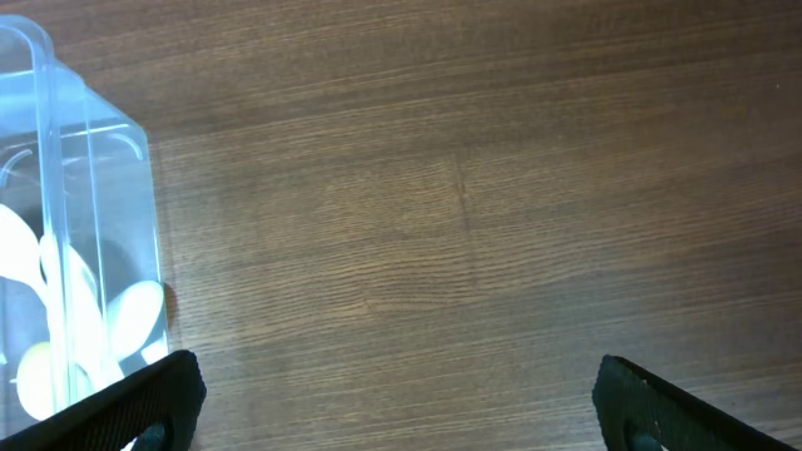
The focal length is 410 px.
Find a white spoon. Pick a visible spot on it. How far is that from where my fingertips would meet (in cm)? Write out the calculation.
Where the fingertips would meet: at (396, 373), depth ≈ 9.5 cm
White spoon: at (134, 307), depth ≈ 25.4 cm
Forward = object depth − fingertip depth = 25.4 − 9.5 = 15.9 cm
Right of the fingertips ≈ -16.6 cm
Down from the fingertips ≈ 1.8 cm
Straight-line distance = √(forward² + right² + down²) = √(15.9² + (-16.6)² + 1.8²) = 23.1 cm
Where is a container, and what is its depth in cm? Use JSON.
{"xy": [77, 181], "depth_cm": 27.9}
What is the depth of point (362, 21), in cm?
30.6
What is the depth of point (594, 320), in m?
0.268
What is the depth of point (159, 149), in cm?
28.7
